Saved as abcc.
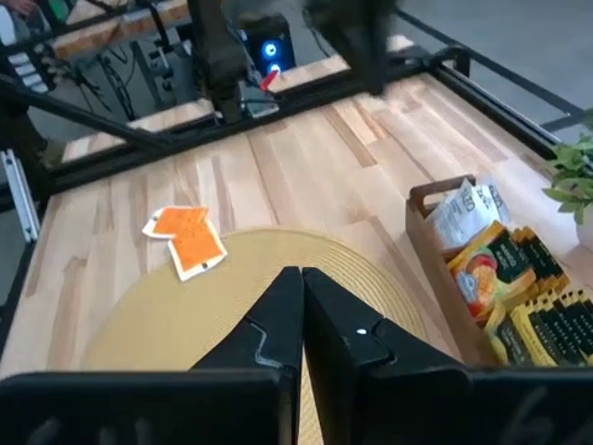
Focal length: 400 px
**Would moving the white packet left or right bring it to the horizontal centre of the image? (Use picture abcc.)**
left

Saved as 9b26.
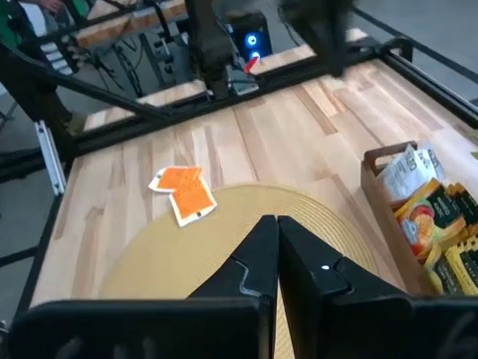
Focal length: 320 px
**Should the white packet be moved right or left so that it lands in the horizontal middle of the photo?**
left

